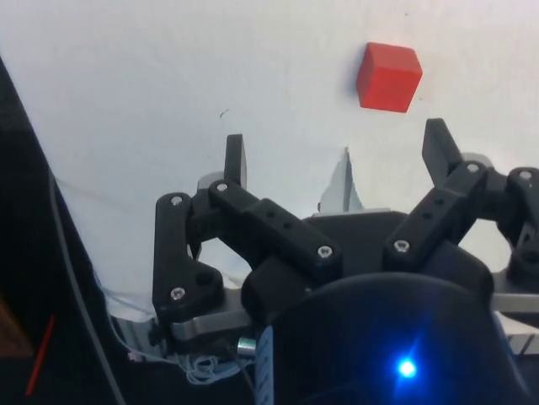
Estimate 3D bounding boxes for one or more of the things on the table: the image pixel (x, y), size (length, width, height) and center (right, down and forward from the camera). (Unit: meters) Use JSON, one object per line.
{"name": "red cube", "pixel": [388, 78], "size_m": [0.052, 0.049, 0.052], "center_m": [0.120, -0.132, 0.535]}

